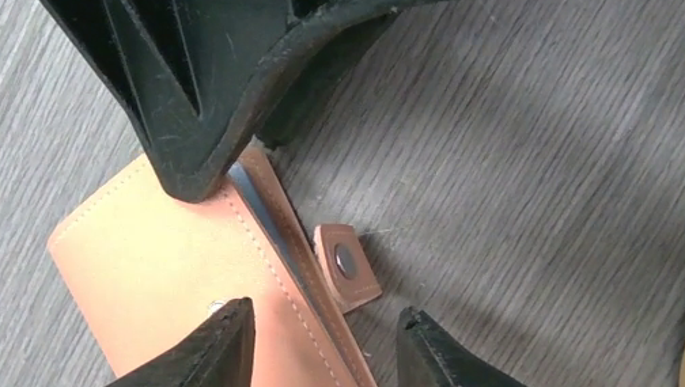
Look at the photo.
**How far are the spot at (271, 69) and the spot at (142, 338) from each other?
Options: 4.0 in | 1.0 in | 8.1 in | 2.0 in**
4.0 in

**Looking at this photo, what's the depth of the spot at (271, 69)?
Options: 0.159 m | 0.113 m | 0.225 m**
0.113 m

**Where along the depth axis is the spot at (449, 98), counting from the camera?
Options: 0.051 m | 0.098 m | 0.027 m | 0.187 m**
0.187 m

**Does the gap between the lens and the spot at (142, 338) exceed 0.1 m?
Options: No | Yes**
Yes

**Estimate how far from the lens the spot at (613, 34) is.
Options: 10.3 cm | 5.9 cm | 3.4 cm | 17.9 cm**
17.9 cm

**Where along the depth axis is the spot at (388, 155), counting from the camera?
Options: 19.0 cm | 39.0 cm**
19.0 cm

